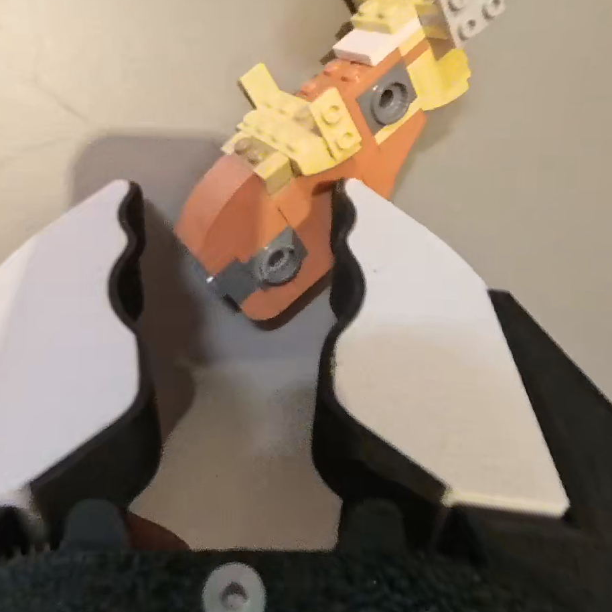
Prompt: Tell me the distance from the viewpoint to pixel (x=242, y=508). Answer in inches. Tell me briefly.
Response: From the viewpoint of this photo, pixel (x=242, y=508) is 7.5 inches away.

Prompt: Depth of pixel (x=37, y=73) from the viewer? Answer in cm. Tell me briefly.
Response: From where the picture was taken, pixel (x=37, y=73) is about 12.3 centimetres away.

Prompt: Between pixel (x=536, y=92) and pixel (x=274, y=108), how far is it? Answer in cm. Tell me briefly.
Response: The distance of pixel (x=274, y=108) from pixel (x=536, y=92) is about 9.9 centimetres.

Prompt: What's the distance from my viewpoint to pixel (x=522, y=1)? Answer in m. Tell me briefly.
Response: The camera is separated from pixel (x=522, y=1) by 0.170 metres.

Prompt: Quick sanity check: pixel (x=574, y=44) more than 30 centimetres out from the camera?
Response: no

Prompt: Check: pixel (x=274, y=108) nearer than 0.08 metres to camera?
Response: no

